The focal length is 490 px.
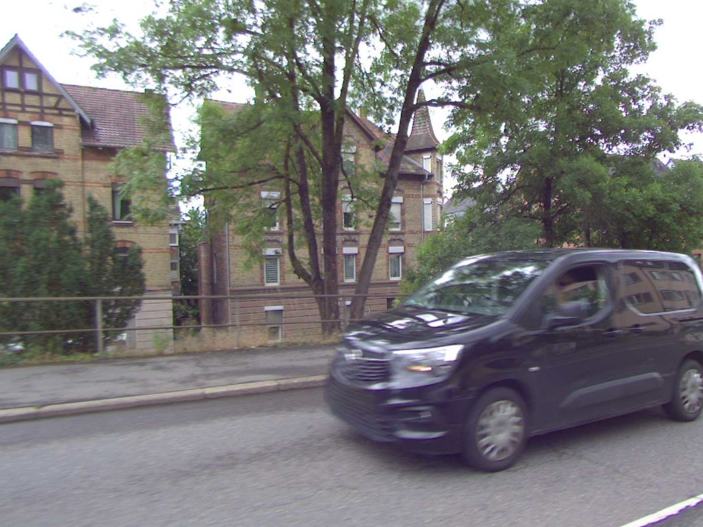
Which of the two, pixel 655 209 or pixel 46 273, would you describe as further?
pixel 655 209

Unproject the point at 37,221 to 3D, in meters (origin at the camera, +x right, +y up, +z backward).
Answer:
(-4.93, 0.63, -8.07)

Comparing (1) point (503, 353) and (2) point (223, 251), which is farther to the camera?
(2) point (223, 251)

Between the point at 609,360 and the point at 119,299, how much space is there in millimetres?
7954

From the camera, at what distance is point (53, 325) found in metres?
8.25

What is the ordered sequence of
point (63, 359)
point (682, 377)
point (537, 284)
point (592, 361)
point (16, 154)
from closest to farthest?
point (592, 361)
point (682, 377)
point (537, 284)
point (63, 359)
point (16, 154)

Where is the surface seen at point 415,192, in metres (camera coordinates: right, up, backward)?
(4.35, 4.61, -33.13)

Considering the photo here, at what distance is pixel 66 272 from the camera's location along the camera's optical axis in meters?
7.91

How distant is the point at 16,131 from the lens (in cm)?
2444

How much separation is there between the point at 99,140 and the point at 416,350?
25601 millimetres

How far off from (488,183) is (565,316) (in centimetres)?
1784

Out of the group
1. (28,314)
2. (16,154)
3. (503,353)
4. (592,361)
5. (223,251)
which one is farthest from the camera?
(223,251)

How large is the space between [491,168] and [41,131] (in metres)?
25.4

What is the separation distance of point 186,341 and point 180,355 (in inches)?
19.8

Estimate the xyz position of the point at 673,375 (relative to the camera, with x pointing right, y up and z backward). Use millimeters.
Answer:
(3275, -1091, -4785)

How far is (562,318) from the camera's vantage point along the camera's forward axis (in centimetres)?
419

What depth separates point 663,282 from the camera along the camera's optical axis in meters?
5.64

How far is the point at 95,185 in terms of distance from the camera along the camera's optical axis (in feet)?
84.9

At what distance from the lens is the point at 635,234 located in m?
17.9

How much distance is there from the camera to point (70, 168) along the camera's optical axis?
25354 millimetres

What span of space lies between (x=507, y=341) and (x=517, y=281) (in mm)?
1304

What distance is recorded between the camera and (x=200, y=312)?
4128 centimetres
